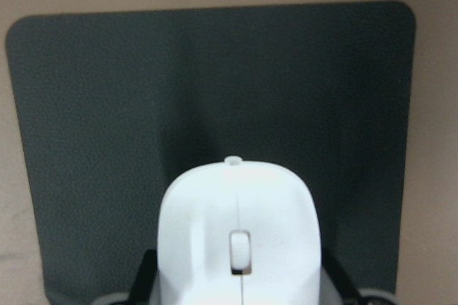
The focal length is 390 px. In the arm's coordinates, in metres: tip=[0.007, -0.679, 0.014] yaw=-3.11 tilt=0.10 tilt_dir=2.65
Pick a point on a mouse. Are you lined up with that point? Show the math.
Mouse: at (238, 236)
Spot straight below the gripper: (236, 268)
Offset right in the picture ≈ -0.004 m
Offset up in the picture ≈ 0.026 m
Picture right, in the arm's axes = (cos(yaw), sin(yaw)) = (cos(-3.11), sin(-3.11)) = (-1.000, -0.032)
Picture up, in the arm's axes = (-sin(yaw), cos(yaw)) = (0.032, -1.000)
Move = offset right * picture right + offset up * picture up = -0.004 * (-1.000, -0.032) + 0.026 * (0.032, -1.000) = (0.005, -0.026) m
Target = tip + move = (0.007, -0.679) + (0.005, -0.026) = (0.012, -0.705) m
Distance to move = sqrt(0.005^2 + (-0.026)^2) = 0.026 m
Lined up (within 0.02 m)? 0.026 >= 0.02, so no
